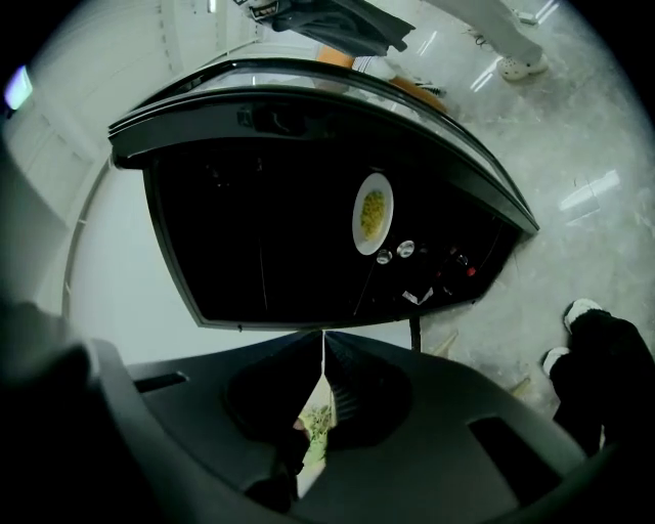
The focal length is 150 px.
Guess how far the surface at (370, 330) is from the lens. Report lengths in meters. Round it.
The camera is 0.80 meters from the surface at (370, 330).

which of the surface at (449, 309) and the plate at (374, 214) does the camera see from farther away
That's the surface at (449, 309).

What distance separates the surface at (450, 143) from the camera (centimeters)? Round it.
That's 12 centimeters.

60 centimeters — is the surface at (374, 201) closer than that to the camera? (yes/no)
yes

